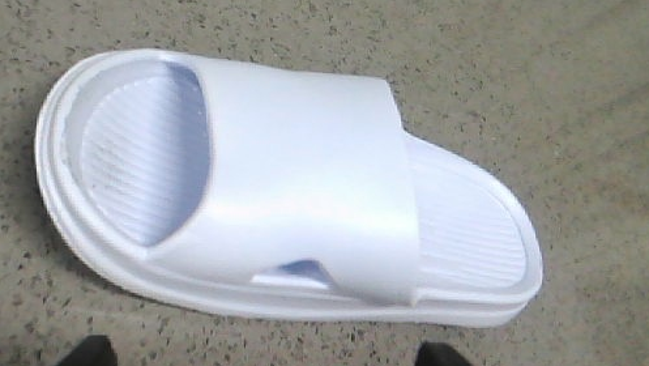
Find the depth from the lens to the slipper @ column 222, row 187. About 8.0 inches from the camera.
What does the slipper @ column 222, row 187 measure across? About 3.7 inches, judging by the image.
